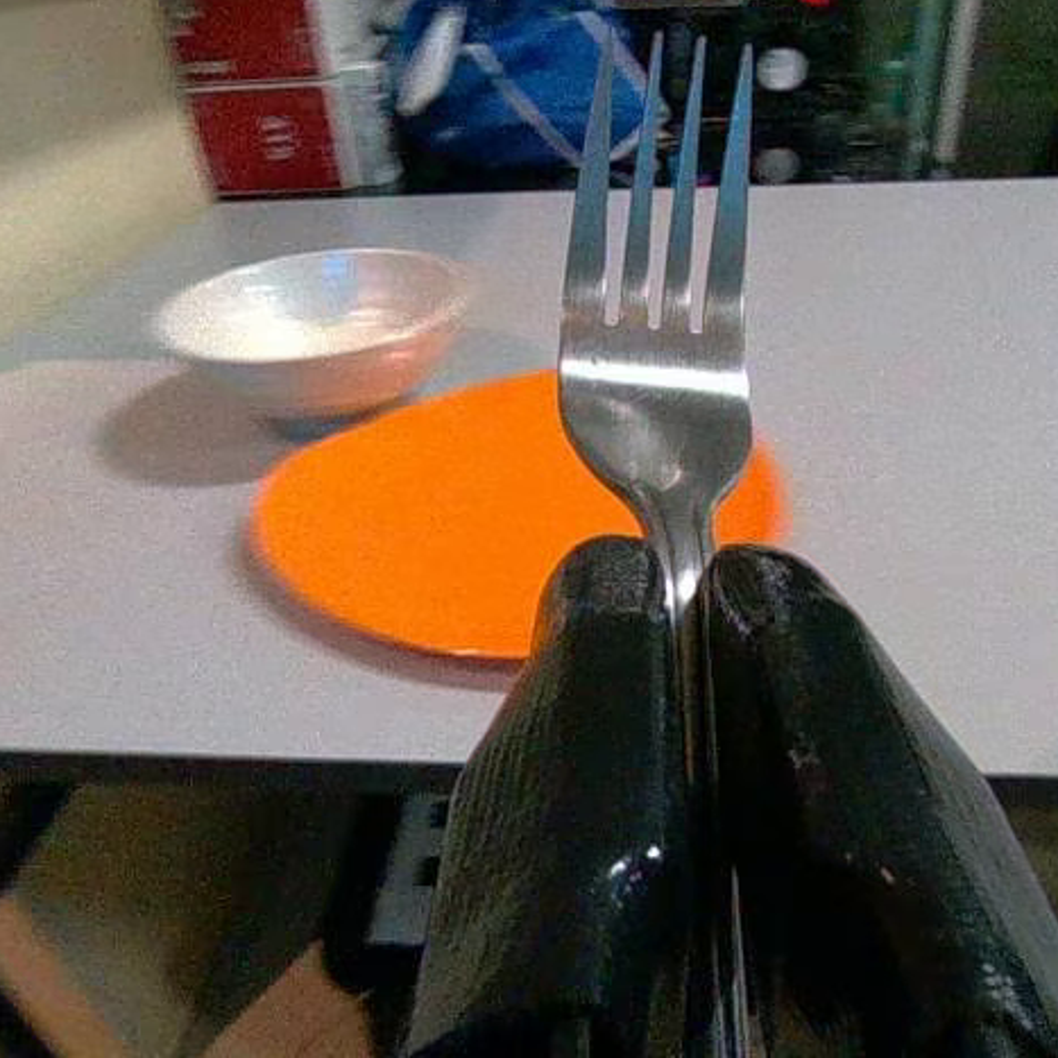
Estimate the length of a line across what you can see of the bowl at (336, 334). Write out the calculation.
Real size ~ 14.6 cm
Edges: (157, 334), (454, 334)
Size in the image = 454 - 157 = 297 px
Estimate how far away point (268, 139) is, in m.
0.903
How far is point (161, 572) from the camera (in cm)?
37.1
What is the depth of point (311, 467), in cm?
41.3
